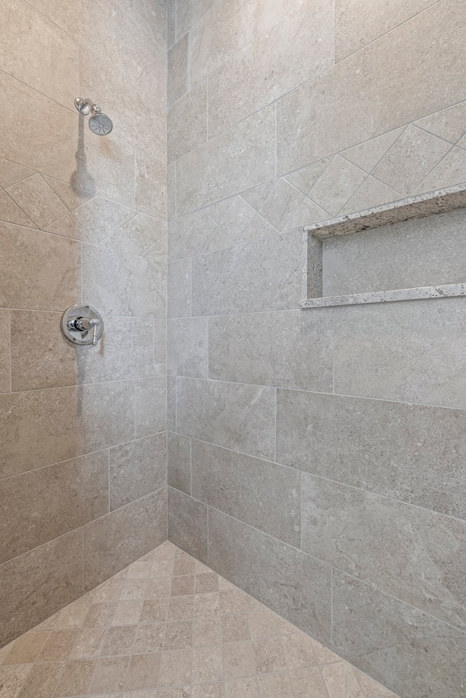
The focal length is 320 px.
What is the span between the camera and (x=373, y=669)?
96cm

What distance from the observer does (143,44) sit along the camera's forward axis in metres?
1.45

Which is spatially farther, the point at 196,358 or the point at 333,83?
the point at 196,358

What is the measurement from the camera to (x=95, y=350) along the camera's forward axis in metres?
1.31

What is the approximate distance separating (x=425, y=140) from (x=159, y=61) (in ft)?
4.43

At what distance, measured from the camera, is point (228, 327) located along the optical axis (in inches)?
51.8

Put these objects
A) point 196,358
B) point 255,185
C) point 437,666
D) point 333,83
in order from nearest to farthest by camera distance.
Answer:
point 437,666 < point 333,83 < point 255,185 < point 196,358

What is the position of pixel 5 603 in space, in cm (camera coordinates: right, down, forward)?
(-76, 85, 107)

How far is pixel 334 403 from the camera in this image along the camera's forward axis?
40.6 inches

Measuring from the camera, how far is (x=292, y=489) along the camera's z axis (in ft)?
3.72

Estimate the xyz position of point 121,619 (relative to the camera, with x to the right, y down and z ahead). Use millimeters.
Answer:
(-404, 987, 1171)

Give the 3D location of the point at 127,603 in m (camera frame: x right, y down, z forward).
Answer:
(-0.41, 0.99, 1.25)

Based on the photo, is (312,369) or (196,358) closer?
(312,369)

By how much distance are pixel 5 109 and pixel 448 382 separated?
5.21 ft

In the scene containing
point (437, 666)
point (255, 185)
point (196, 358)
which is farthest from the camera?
point (196, 358)

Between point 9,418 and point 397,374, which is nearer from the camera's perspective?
point 397,374

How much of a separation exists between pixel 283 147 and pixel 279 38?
1.27 ft

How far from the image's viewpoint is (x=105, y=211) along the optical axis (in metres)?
1.33

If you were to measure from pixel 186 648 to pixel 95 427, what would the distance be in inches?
32.4

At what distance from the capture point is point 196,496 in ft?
4.80

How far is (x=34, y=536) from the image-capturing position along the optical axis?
1140mm

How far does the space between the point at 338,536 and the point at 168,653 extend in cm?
67

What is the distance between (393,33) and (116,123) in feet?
3.46
